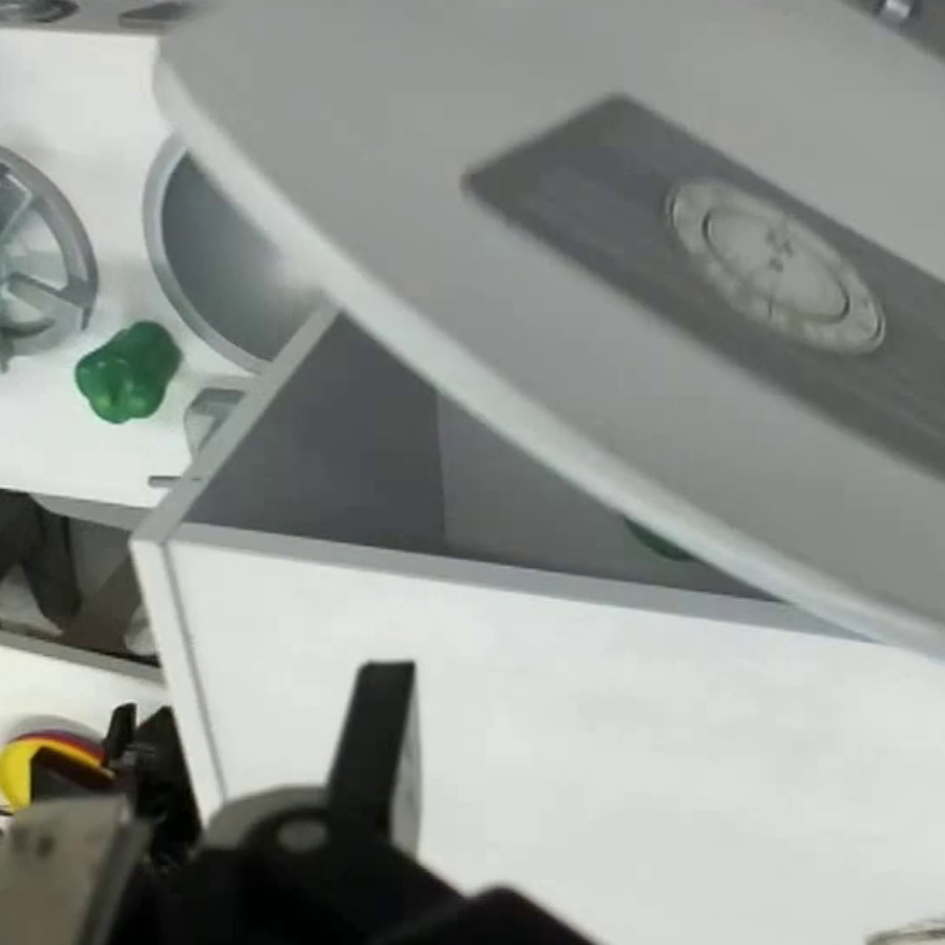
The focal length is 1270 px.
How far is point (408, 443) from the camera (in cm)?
51.8
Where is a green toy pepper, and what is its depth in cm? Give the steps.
Pixel: (121, 374)
Edge pixels: (90, 404), (175, 345)
Span in pixels = √((175 - 90)² + (404 - 345)²) = 103 px
Actual span ≈ 5.9 cm
Distance = focal length × actual span / span in pixels = 1270 × 5.9 / 103 = 72.7 cm
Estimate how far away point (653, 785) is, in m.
0.327
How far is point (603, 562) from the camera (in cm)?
57.5
